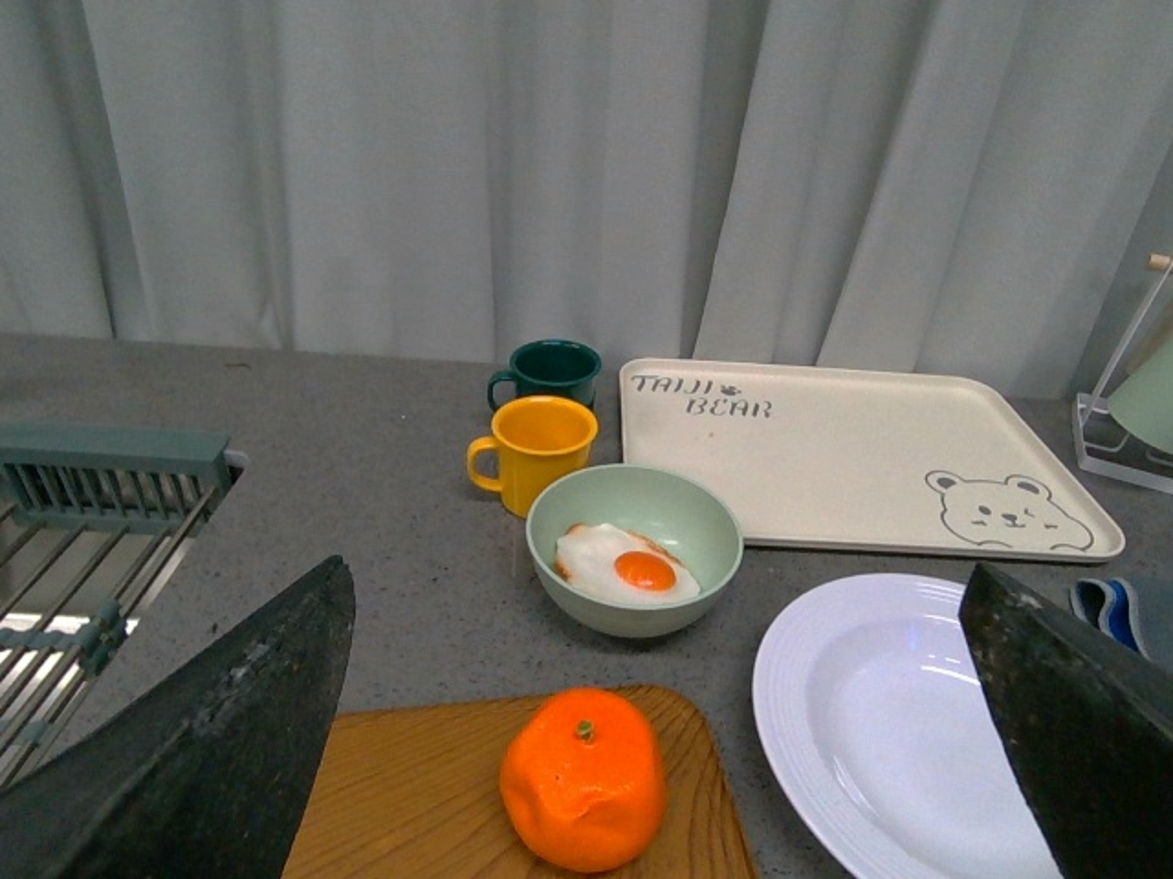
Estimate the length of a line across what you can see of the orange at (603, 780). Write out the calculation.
Real size ≈ 7.1 cm
Edges: (501, 780), (666, 780)
Size in the image = 666 - 501 = 165 px
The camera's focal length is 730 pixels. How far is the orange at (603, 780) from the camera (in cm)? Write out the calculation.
Distance = focal length × real size / size in the image = 730 × 7.1 / 165 = 31.4 cm
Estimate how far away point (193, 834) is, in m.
0.066
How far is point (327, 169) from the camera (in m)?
0.645
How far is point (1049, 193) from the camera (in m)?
0.628
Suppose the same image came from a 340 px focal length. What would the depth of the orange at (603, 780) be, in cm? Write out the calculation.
Distance = focal length × real size / size in the image = 340 × 7.1 / 165 = 14.6 cm
